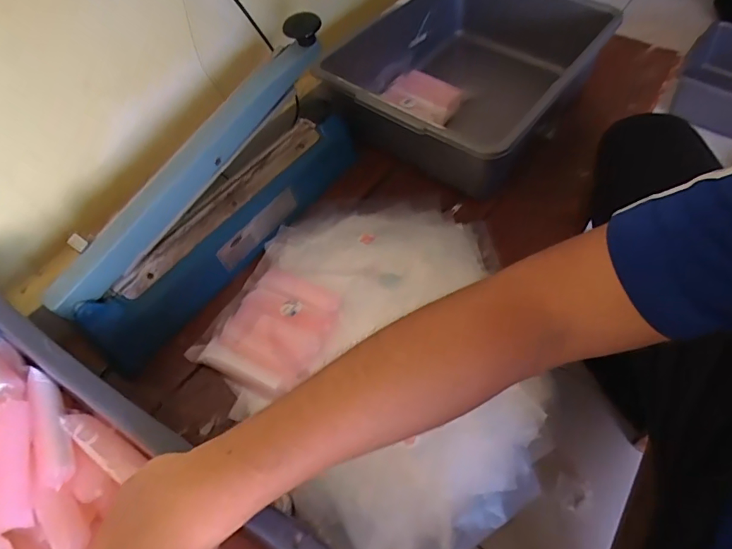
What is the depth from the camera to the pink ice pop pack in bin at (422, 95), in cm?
76.3
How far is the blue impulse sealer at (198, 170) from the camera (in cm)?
56.1
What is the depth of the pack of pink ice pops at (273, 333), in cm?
52.5
